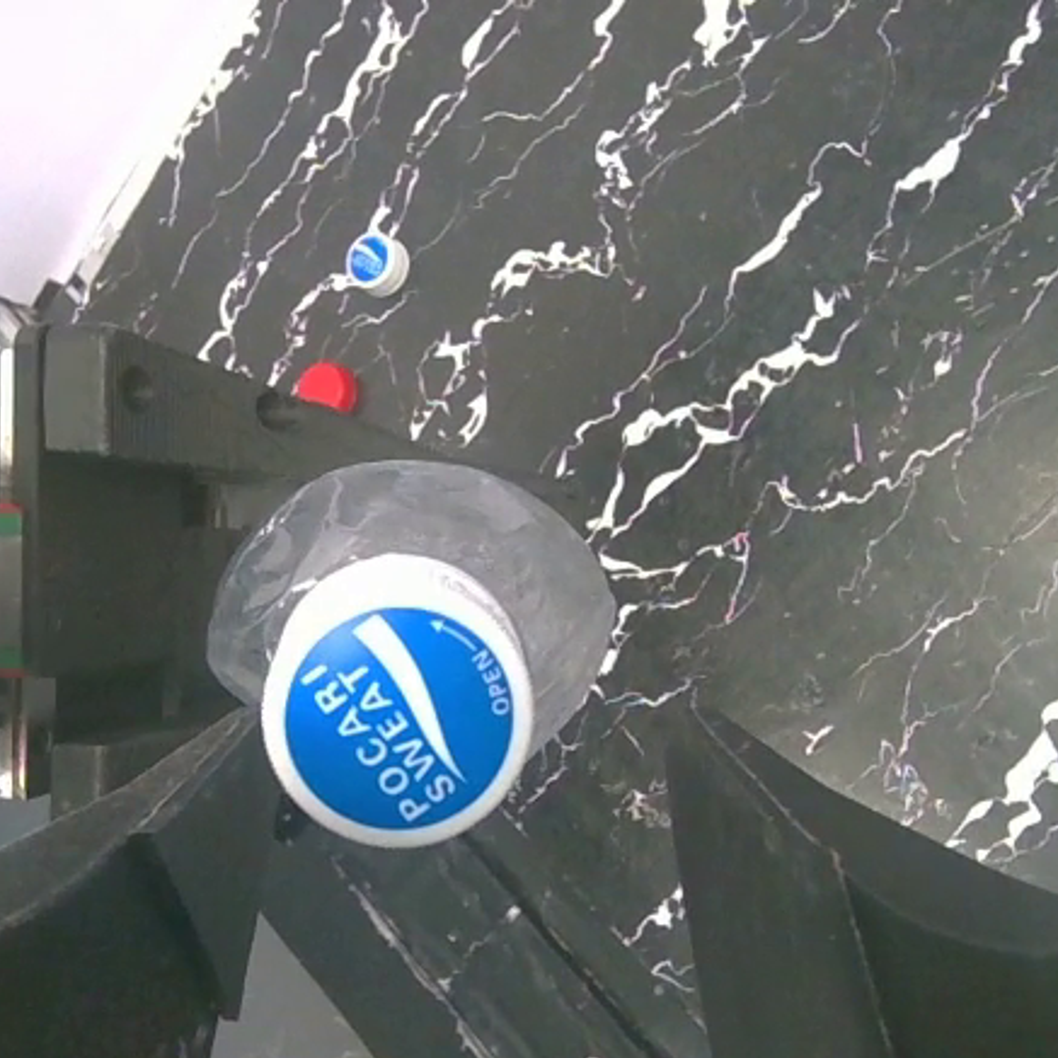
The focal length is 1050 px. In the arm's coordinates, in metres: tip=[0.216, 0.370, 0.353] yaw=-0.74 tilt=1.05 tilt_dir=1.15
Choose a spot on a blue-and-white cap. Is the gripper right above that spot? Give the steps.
Blue-and-white cap: at (395, 688)
Going straight down, the gripper lands at: (472, 726)
Error right in the image ≈ 0.012 m (measured in the arm's xy plane; from this camera angle, the point appears left of the landing spot)
Error up in the image ≈ 0.005 m
Image right, in the arm's axes = (cos(yaw), sin(yaw)) = (cos(-0.74), sin(-0.74)) = (0.738, -0.674)
Image up, in the arm's axes = (-sin(yaw), cos(yaw)) = (0.674, 0.738)
Move = error right × image right + error up × image up = 0.012 × (0.738, -0.674) + 0.005 × (0.674, 0.738) = (0.012, -0.004) m
Target = tip + move = (0.216, 0.370) + (0.012, -0.004) = (0.228, 0.366) m
Length of the move = √(0.012² + (-0.004)²) = 0.013 m
Lined up (within 0.02 m)? 0.013 < 0.02, so yes
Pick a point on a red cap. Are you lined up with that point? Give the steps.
Red cap: at (330, 376)
Going straight down, the gripper lands at: (472, 726)
Error right in the image ≈ -0.254 m
Error up in the image ≈ 0.172 m
Image right, in the arm's axes = (cos(yaw), sin(yaw)) = (cos(-0.74), sin(-0.74)) = (0.738, -0.674)
Image up, in the arm's axes = (-sin(yaw), cos(yaw)) = (0.674, 0.738)
Move = error right × image right + error up × image up = -0.254 × (0.738, -0.674) + 0.172 × (0.674, 0.738) = (-0.072, 0.298) m
Target = tip + move = (0.216, 0.370) + (-0.072, 0.298) = (0.144, 0.668) m
Length of the move = √((-0.072)² + 0.298²) = 0.307 m
Lined up (within 0.02 m)? 0.307 ≥ 0.02, so no
